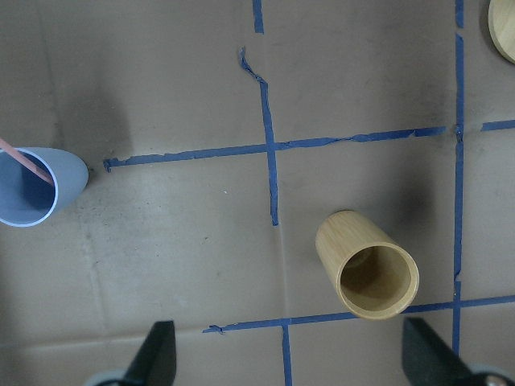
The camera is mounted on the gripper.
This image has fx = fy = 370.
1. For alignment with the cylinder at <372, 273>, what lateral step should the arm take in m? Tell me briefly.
Roughly 0.125 m right for the cylinder at <372, 273>.
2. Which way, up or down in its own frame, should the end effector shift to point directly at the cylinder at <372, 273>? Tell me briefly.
It's down in the gripper's frame.
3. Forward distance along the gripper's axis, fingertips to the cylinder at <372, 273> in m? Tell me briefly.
Something like 0.286 m.
